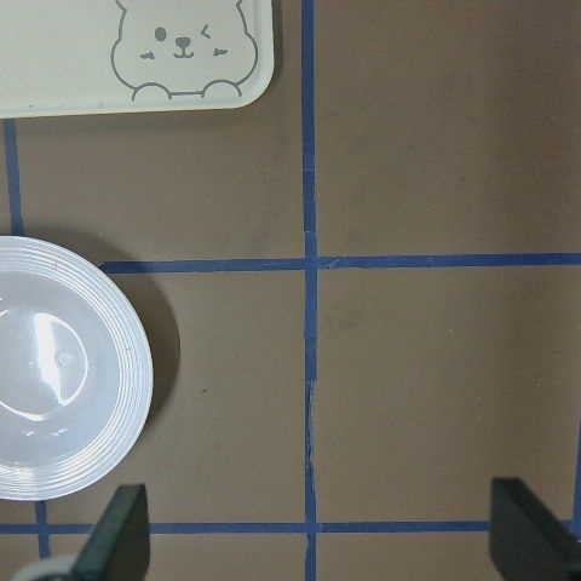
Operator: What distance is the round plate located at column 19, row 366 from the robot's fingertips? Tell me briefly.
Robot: Approximately 40.0 centimetres.
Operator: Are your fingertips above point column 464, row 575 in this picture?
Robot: Yes.
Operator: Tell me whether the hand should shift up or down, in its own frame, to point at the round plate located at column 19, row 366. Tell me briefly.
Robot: Move down.
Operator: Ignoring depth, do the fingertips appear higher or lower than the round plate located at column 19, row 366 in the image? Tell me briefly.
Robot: The fingertips are lower in the image.
